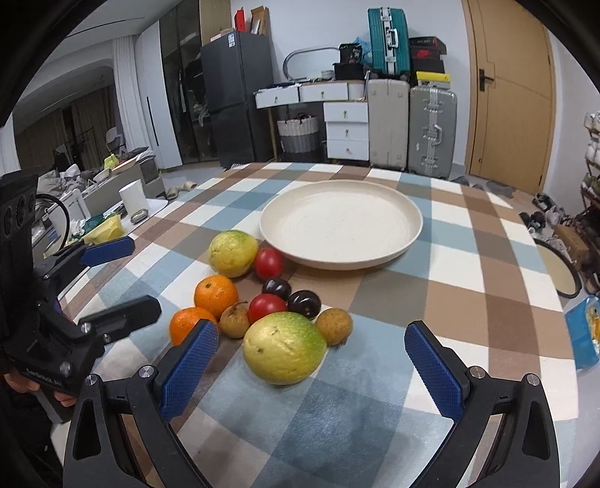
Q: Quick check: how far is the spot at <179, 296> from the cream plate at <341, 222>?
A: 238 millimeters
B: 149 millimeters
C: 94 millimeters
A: A
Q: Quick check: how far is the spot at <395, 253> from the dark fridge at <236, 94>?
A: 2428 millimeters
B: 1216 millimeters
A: A
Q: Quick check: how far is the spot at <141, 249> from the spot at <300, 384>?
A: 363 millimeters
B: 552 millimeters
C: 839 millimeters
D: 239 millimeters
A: A
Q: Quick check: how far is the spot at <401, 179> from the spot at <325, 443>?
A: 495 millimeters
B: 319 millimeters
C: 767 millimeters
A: A
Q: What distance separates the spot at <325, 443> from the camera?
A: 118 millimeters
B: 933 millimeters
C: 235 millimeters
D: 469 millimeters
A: A
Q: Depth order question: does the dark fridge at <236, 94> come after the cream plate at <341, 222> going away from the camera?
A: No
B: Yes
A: B
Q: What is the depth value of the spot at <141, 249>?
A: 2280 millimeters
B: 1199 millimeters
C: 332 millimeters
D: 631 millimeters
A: C
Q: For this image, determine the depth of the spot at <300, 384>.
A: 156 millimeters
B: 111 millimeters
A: A
